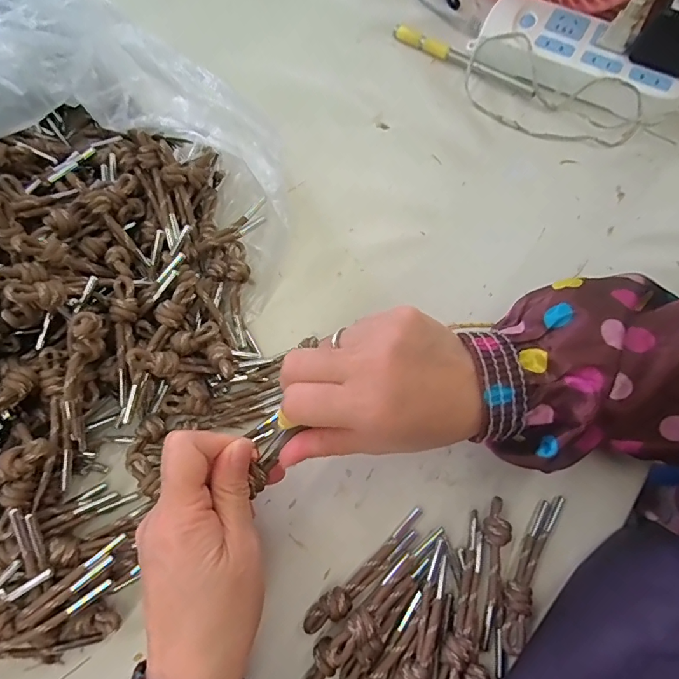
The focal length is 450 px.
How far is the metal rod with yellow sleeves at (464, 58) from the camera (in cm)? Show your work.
Edges: (393, 30), (533, 90)
Real size ≈ 14.4 cm
Apparent size = √((533 - 393)² + (90 - 30)²) = 152 px
Distance = focal length · real size / apparent size = 450 · 14.4 / 152 = 42.6 cm
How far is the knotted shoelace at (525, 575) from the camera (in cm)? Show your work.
Edges: (553, 498), (508, 657)
Real size ≈ 9.7 cm
Apparent size = √((553 - 508)² + (657 - 498)²) = 165 px
Distance = focal length · real size / apparent size = 450 · 9.7 / 165 = 26.5 cm
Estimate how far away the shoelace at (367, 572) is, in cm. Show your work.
Edges: (302, 625), (422, 513)
Real size ≈ 9.8 cm
Apparent size = √((422 - 302)² + (625 - 513)²) = 164 px
Distance = focal length · real size / apparent size = 450 · 9.8 / 164 = 26.9 cm
